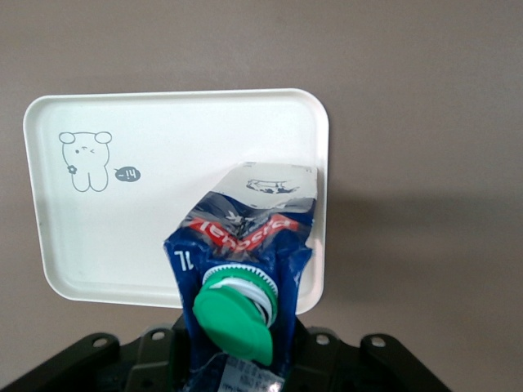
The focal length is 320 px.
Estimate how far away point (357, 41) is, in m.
0.278
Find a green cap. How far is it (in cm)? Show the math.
Position in the image: (230, 318)
Edges: (195, 300), (272, 321)
Apparent size = sqrt((272 - 195)^2 + (321 - 300)^2) = 80 px
Physical size: about 2.8 cm
Distance from the camera = focal length * physical size / apparent size = 320 * 2.8 / 80 = 11.2 cm
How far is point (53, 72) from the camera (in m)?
0.319
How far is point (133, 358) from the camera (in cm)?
10.9
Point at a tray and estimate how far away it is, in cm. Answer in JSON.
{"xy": [122, 163], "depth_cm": 32.3}
